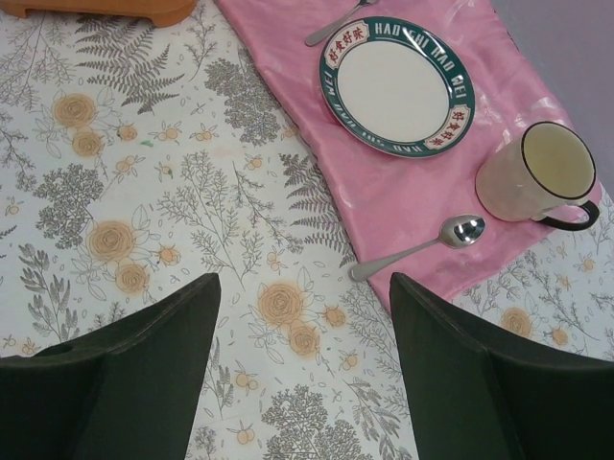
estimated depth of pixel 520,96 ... 49 cm
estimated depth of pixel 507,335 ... 9 cm
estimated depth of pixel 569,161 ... 39 cm
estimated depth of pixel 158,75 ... 41 cm
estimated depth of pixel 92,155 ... 37 cm
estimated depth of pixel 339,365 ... 36 cm
